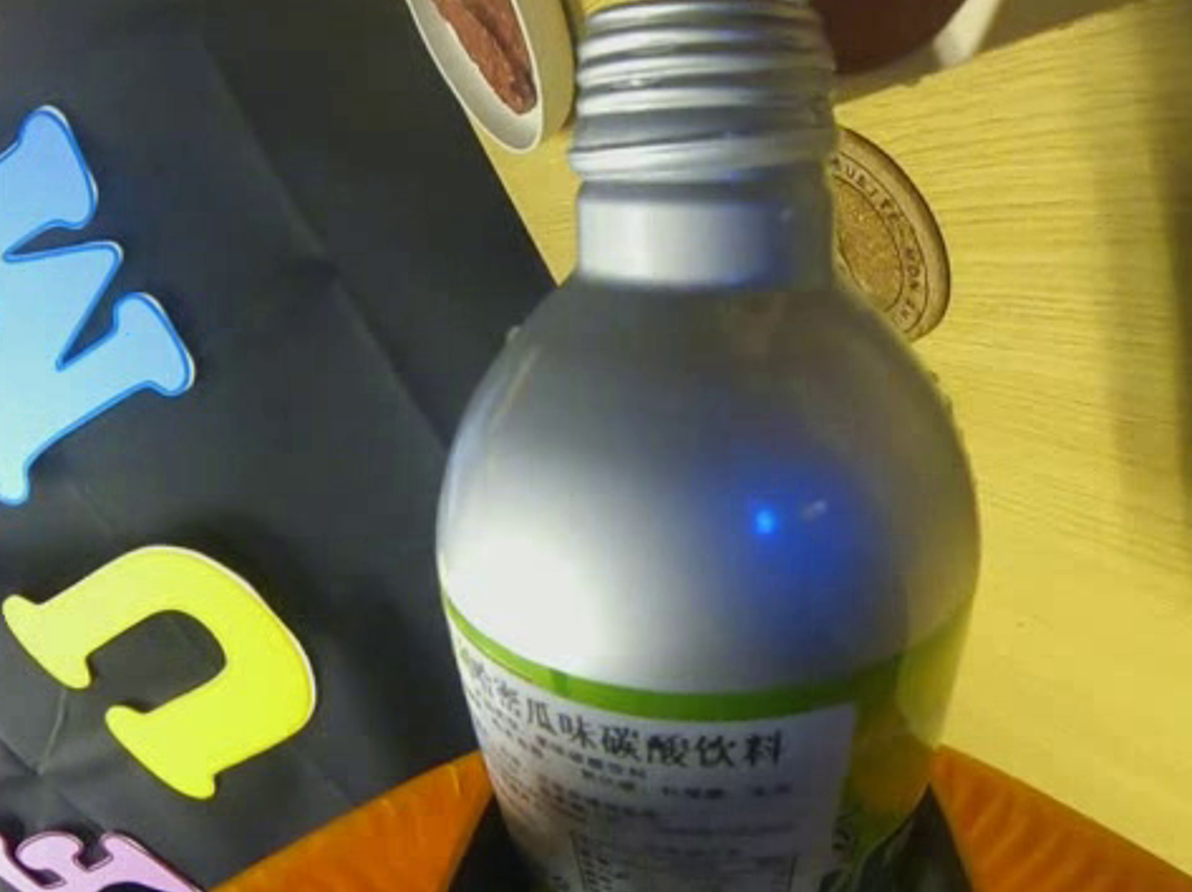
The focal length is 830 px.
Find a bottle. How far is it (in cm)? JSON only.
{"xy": [706, 527], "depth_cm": 7.4}
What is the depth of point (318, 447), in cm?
66.3
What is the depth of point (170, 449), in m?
0.613
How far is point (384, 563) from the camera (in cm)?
70.4
